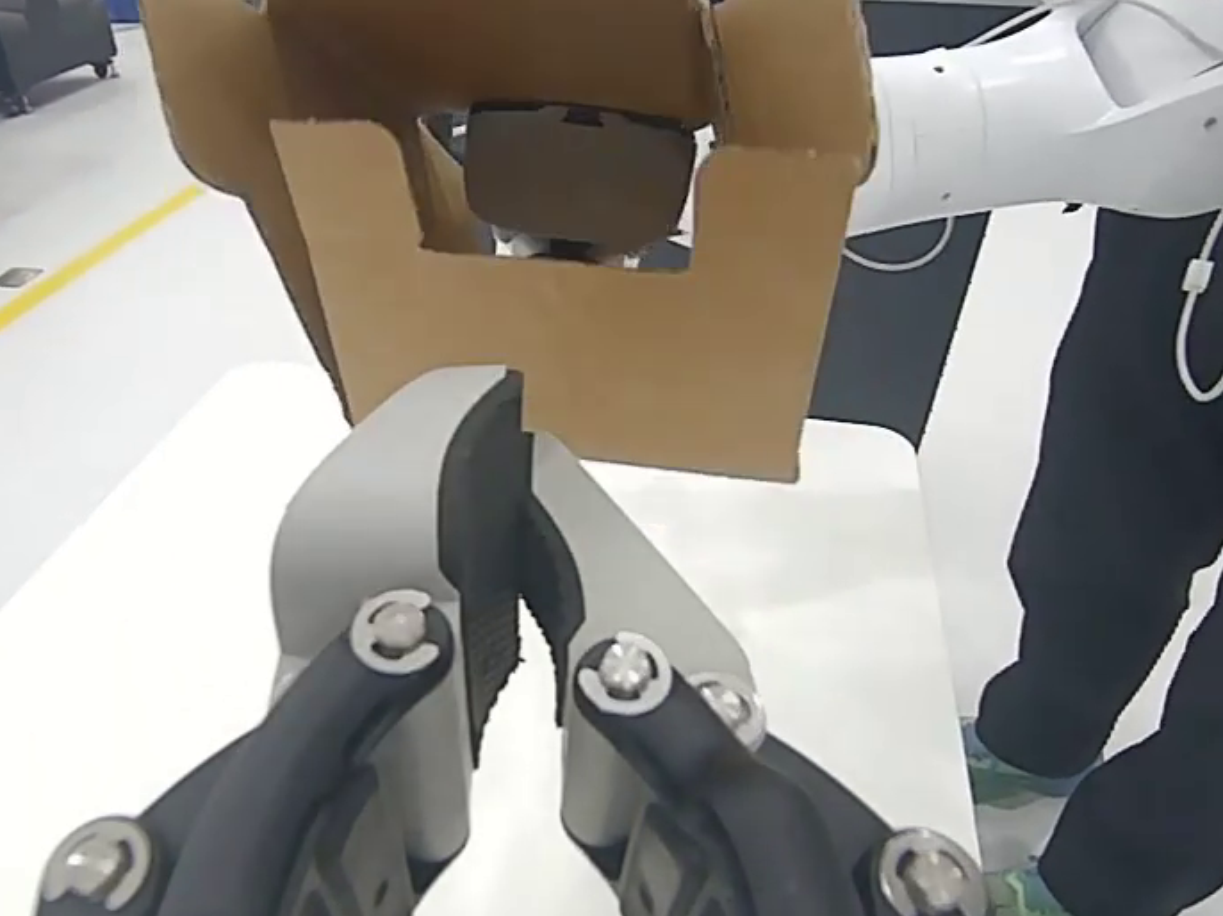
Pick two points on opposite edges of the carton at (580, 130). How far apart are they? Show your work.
Real size ~ 10.8 cm
Edge pixels: (154, 59), (859, 177)
Size in pixels = sqrt((859 - 154)**2 + (177 - 59)**2) = 715 px
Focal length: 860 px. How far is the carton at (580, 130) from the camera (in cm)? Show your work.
Distance from the camera = focal length * real size / size in pixels = 860 * 10.8 / 715 = 13.0 cm
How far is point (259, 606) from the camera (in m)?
0.556
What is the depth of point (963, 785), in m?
0.431
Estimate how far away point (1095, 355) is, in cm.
72.7
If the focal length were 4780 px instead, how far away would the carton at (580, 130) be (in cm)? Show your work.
Distance from the camera = focal length * real size / size in pixels = 4780 * 10.8 / 715 = 72.2 cm
